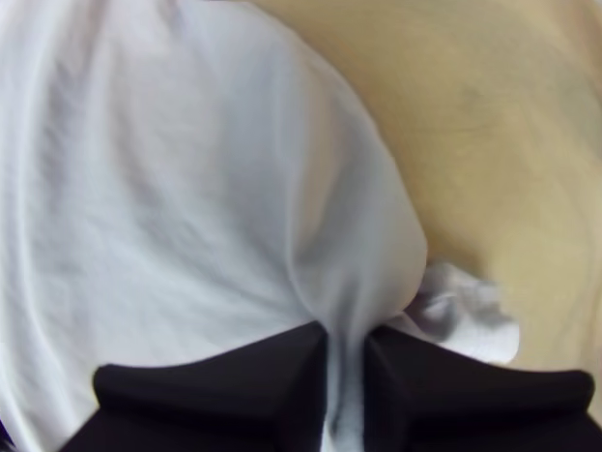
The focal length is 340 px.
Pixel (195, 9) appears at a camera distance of 166mm.
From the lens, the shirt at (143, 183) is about 148mm away.
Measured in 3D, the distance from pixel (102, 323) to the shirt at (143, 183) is 69mm.
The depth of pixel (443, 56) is 168mm.
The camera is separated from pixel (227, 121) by 154mm.
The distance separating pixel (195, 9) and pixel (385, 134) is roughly 140mm.
